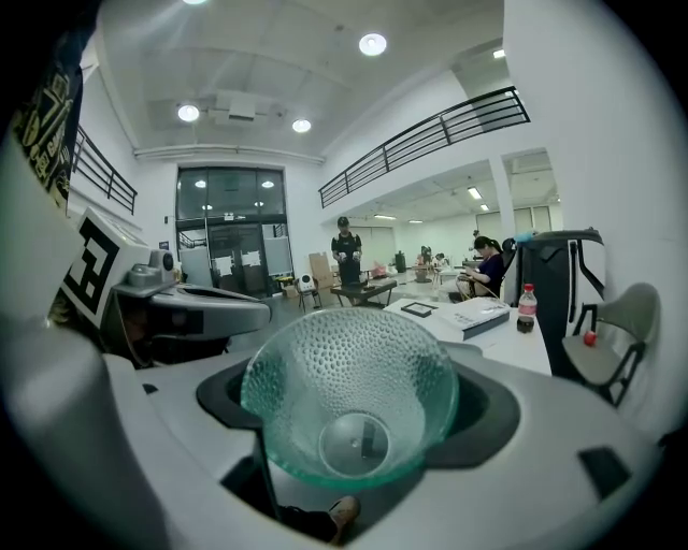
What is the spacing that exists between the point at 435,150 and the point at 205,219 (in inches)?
241.42

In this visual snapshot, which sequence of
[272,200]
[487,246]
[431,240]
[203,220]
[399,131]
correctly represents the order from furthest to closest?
[431,240] > [272,200] > [203,220] > [399,131] > [487,246]

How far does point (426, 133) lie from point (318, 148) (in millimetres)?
3860

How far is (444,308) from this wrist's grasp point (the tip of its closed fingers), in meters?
0.647

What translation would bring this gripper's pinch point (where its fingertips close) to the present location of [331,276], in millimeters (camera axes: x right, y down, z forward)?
(-581, 97, 5698)

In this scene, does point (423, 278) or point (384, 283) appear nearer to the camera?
point (384, 283)

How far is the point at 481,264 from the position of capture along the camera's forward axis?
1468 millimetres

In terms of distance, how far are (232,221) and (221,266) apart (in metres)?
1.440

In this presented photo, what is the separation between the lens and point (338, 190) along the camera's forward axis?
4.982m

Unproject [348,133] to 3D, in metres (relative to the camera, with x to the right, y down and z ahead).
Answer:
(0.026, -4.365, 4.182)

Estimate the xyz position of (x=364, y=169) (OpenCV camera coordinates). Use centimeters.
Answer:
(46.4, -282.7, 398.6)

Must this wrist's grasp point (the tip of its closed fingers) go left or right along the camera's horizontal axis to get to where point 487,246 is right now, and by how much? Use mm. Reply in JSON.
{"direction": "right", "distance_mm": 1493}

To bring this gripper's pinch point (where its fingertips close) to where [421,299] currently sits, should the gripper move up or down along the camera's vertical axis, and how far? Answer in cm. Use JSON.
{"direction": "down", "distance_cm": 54.9}

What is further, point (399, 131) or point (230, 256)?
point (230, 256)

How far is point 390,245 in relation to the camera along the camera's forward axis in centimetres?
694.8

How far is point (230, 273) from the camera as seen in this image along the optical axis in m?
4.358

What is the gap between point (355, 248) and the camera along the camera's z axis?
201.1 cm

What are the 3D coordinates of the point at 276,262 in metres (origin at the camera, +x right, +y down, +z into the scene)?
(-2.420, -0.334, 5.247)

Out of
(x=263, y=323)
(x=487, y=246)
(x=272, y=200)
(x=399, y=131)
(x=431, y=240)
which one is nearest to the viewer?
(x=263, y=323)

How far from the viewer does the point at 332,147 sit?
4.893 metres

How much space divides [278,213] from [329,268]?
2647 millimetres

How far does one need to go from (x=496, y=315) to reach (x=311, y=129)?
5.843 meters

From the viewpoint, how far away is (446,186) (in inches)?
128.21

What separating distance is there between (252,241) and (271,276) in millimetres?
1324

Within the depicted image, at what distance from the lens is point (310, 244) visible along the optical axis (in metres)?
5.663

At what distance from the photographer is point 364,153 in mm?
3863

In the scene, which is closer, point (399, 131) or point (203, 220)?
point (399, 131)
